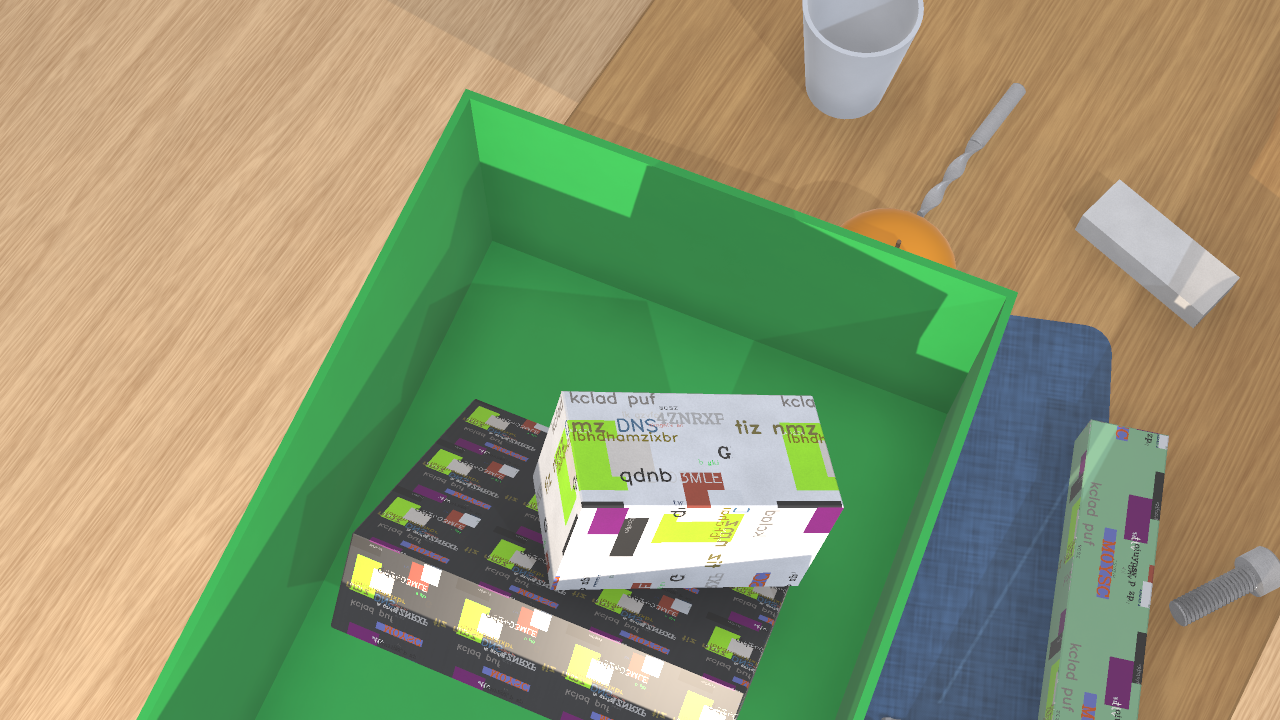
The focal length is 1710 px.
Compare the depth of the surface at (617,482) and the block at (1156,253). Which is farther? Answer: The block at (1156,253).
is the camera less than 20 inches away from the bolt at (1230,586)
(yes/no) Answer: No.
Figure out whether the surface at (901,30) or the box at (501,614) is nearer the camera. Answer: The box at (501,614).
Can you tell how far the surface at (85,634) is from the camera? Answer: ~70.6 inches.
